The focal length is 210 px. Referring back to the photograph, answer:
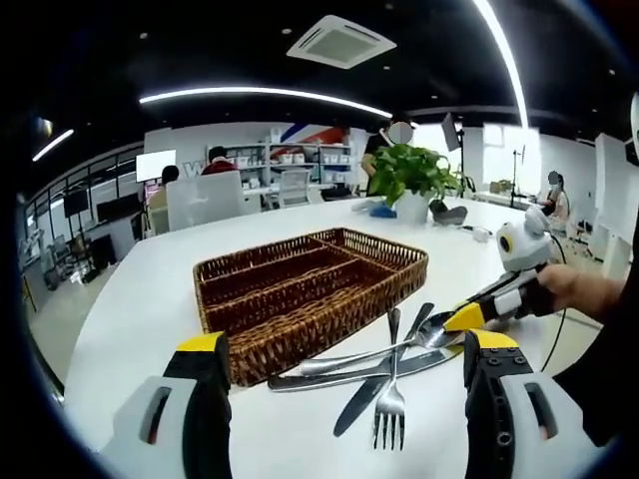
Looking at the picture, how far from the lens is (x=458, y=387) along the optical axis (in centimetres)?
14.8

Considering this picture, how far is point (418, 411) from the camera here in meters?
0.13

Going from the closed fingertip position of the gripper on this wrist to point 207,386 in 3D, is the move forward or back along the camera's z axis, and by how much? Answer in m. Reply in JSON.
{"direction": "back", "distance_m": 0.068}

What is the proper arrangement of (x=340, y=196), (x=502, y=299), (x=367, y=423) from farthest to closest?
(x=340, y=196)
(x=502, y=299)
(x=367, y=423)

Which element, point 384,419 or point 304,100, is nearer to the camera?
point 384,419

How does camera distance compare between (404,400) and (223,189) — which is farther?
(223,189)

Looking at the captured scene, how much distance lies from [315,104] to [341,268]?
4.83 meters

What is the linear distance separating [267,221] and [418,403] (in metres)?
0.85

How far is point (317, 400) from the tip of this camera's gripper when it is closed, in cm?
9.8

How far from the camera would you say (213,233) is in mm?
727

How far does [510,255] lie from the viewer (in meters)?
0.20

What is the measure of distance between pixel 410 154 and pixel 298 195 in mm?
2108

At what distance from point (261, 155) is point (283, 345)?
194.53 inches

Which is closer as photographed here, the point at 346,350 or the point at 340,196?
the point at 346,350

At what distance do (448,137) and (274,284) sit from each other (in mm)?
2168

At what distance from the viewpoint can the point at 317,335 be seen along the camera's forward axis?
0.20 m

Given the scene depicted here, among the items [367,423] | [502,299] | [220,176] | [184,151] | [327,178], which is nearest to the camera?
[367,423]

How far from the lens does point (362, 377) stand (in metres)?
0.18

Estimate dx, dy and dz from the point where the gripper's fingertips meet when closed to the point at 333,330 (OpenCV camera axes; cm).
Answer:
(-0.1, 4.4, 9.6)

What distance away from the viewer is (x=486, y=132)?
3.20 m

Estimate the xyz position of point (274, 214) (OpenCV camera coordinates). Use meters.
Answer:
(-0.314, -0.154, 1.015)

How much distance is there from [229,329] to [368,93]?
4346 millimetres

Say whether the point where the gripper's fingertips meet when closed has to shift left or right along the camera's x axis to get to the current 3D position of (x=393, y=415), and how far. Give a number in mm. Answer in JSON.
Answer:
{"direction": "right", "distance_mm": 52}

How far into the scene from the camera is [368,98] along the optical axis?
11.461ft

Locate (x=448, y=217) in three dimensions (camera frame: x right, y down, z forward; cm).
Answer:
(40.8, -10.2, 69.4)

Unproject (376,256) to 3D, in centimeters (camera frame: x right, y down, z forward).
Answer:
(8.4, 2.5, 44.1)

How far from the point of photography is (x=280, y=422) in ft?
0.42
